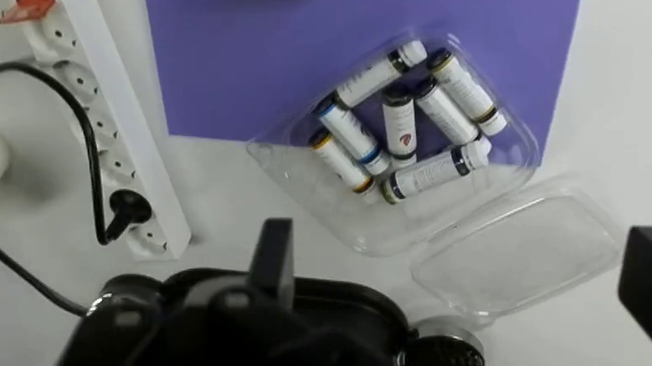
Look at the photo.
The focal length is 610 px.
The z-distance from the camera to the spot at pixel (143, 139) is fifty-five centimetres.
Between the spot at pixel (567, 276) and the spot at pixel (572, 26), the one that comes first in depth is the spot at pixel (572, 26).
The camera is separated from the spot at pixel (527, 161) by fifty-two centimetres.
The distance between the lens and the spot at pixel (634, 168) is fifty-one centimetres.
Judging by eye, the spot at pixel (644, 190) is fifty-two centimetres from the camera.
From the lens, the spot at pixel (209, 70) is about fifty-two centimetres away.
